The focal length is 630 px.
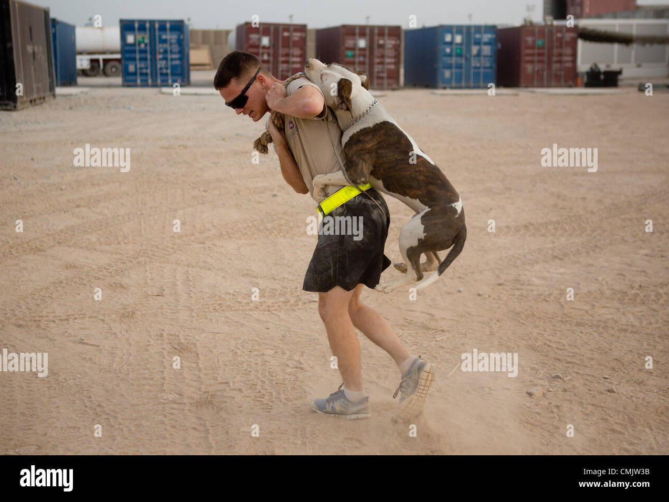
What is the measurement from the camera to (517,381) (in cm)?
405

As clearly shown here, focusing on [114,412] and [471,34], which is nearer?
[114,412]

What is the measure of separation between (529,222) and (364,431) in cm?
497

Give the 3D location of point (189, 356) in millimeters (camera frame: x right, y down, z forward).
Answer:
(-1003, 726, 4344)

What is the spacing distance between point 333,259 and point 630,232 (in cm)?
534

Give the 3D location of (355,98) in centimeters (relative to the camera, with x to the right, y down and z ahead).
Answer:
(10, -74, 308)

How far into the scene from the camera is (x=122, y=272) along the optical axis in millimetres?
5911

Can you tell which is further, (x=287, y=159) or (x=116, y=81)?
(x=116, y=81)

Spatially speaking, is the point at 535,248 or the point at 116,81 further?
the point at 116,81

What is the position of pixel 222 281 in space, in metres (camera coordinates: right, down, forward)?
(-1.02, 0.28, 5.77)

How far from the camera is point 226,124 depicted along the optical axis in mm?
14157

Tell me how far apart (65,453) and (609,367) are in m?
3.37

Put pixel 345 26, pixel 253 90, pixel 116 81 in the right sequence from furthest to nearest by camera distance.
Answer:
pixel 116 81 → pixel 345 26 → pixel 253 90

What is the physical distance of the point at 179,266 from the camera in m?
6.09

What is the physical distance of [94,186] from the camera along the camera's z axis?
8.66 metres

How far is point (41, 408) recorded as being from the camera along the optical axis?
363cm

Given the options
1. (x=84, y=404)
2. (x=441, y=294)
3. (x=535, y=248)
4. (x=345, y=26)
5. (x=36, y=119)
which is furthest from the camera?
(x=345, y=26)

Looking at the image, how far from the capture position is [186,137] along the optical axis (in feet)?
40.4

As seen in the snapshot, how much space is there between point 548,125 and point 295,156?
43.6 feet

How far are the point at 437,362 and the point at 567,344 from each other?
40.7 inches

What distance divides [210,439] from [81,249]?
383 cm

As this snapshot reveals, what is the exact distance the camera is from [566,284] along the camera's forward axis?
5.77 meters

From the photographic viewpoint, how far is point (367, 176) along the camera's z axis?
3.11 meters
